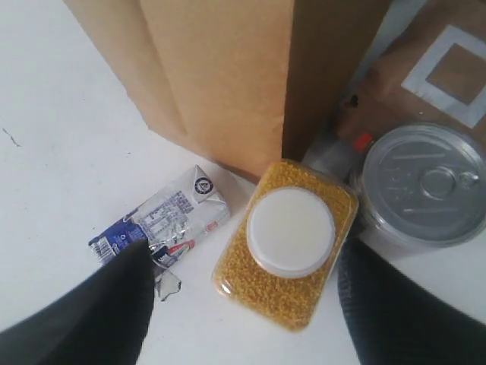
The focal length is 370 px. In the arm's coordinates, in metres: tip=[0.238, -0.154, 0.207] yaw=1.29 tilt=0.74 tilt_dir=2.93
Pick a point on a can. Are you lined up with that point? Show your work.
Can: at (421, 186)
Spot straight below the gripper: (253, 283)
Offset right in the picture ≈ 0.096 m
Offset up in the picture ≈ 0.056 m
Picture right, in the arm's axes = (cos(yaw), sin(yaw)) = (cos(1.29), sin(1.29)) = (0.277, 0.961)
Picture up, in the arm's axes = (-sin(yaw), cos(yaw)) = (-0.961, 0.277)
Move = offset right × picture right + offset up × picture up = 0.096 × (0.277, 0.961) + 0.056 × (-0.961, 0.277) = (-0.027, 0.108) m
Target = tip + move = (0.238, -0.154) + (-0.027, 0.108) = (0.211, -0.046) m
Distance to move = √((-0.027)² + 0.108²) = 0.111 m
Lined up (within 0.02 m)? 0.111 ≥ 0.02, so no
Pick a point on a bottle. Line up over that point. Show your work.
Bottle: at (286, 243)
Spot straight below the gripper: (253, 283)
Offset right in the picture ≈ 0.015 m
Offset up in the picture ≈ 0.016 m
Picture right, in the arm's axes = (cos(yaw), sin(yaw)) = (cos(1.29), sin(1.29)) = (0.277, 0.961)
Picture up, in the arm's axes = (-sin(yaw), cos(yaw)) = (-0.961, 0.277)
Move = offset right × picture right + offset up × picture up = 0.015 × (0.277, 0.961) + 0.016 × (-0.961, 0.277) = (-0.011, 0.019) m
Target = tip + move = (0.238, -0.154) + (-0.011, 0.019) = (0.227, -0.135) m
Distance to move = √((-0.011)² + 0.019²) = 0.022 m
Lined up already (within 0.02 m)? 0.022 ≥ 0.02, so no
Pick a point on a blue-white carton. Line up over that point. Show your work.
Blue-white carton: at (163, 220)
Spot straight below the gripper: (253, 283)
Offset right in the picture ≈ -0.071 m
Offset up in the picture ≈ 0.052 m
Picture right, in the arm's axes = (cos(yaw), sin(yaw)) = (cos(1.29), sin(1.29)) = (0.277, 0.961)
Picture up, in the arm's axes = (-sin(yaw), cos(yaw)) = (-0.961, 0.277)
Move = offset right × picture right + offset up × picture up = -0.071 × (0.277, 0.961) + 0.052 × (-0.961, 0.277) = (-0.070, -0.054) m
Target = tip + move = (0.238, -0.154) + (-0.070, -0.054) = (0.168, -0.208) m
Distance to move = √((-0.070)² + (-0.054)²) = 0.088 m
Lined up already (within 0.02 m)? 0.088 ≥ 0.02, so no
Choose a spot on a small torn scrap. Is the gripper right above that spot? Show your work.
Small torn scrap: at (168, 282)
Spot straight below the gripper: (253, 283)
Offset right in the picture ≈ -0.077 m
Offset up in the picture ≈ 0.012 m
Picture right, in the arm's axes = (cos(yaw), sin(yaw)) = (cos(1.29), sin(1.29)) = (0.277, 0.961)
Picture up, in the arm's axes = (-sin(yaw), cos(yaw)) = (-0.961, 0.277)
Move = offset right × picture right + offset up × picture up = -0.077 × (0.277, 0.961) + 0.012 × (-0.961, 0.277) = (-0.033, -0.071) m
Target = tip + move = (0.238, -0.154) + (-0.033, -0.071) = (0.205, -0.225) m
Distance to move = √((-0.033)² + (-0.071)²) = 0.078 m
Lined up (within 0.02 m)? 0.078 ≥ 0.02, so no
